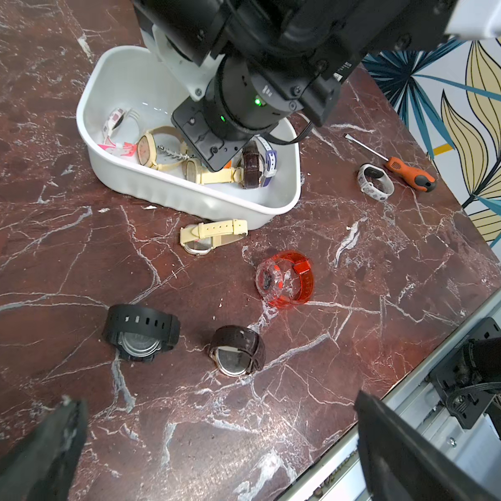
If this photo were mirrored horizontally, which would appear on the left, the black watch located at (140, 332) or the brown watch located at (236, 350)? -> the brown watch
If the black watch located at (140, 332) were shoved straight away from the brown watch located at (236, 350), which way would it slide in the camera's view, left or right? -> left
